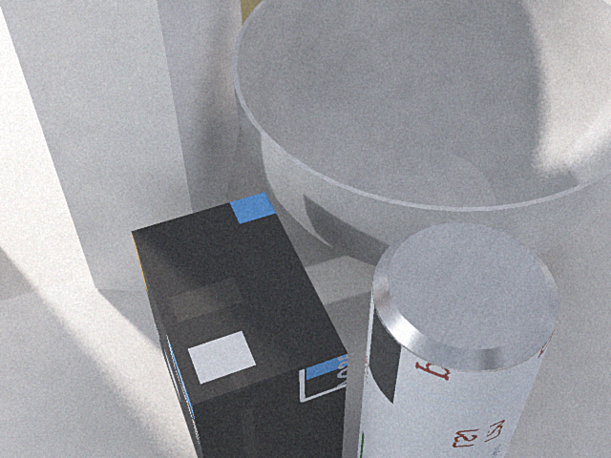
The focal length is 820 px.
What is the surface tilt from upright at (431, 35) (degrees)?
24
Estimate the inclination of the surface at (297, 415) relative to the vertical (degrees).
0
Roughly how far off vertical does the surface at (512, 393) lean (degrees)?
0
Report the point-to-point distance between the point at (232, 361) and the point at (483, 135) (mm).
236
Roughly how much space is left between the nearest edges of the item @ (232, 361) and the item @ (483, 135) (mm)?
14
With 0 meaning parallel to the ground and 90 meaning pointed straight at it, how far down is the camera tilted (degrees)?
49
